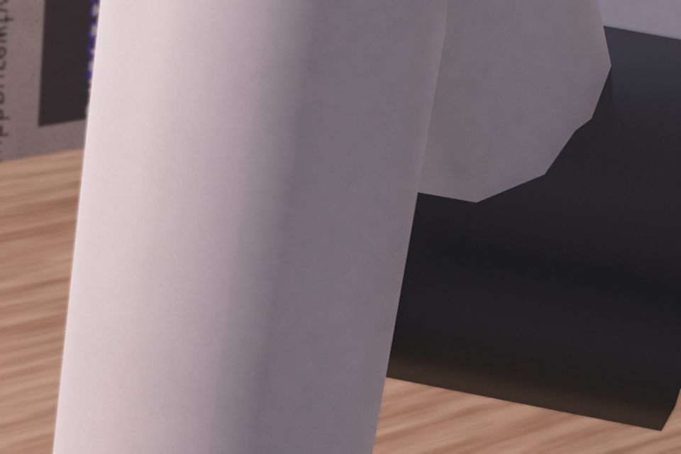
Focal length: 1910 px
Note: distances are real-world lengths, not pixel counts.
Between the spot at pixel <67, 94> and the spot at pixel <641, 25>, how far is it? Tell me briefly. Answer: Approximately 262.1 centimetres.
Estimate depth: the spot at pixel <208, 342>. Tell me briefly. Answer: I'd say 38.2 centimetres.
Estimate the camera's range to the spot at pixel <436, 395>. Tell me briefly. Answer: Roughly 120.8 centimetres from the viewpoint.
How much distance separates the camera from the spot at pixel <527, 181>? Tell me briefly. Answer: About 41.3 centimetres.
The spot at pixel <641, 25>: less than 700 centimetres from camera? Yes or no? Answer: Yes
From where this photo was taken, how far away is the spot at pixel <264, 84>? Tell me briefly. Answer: Looks like 36.2 centimetres.
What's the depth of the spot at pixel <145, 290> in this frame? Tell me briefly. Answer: Estimated at 38.2 centimetres.
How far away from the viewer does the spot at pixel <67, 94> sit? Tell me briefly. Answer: About 140.7 centimetres from the camera.
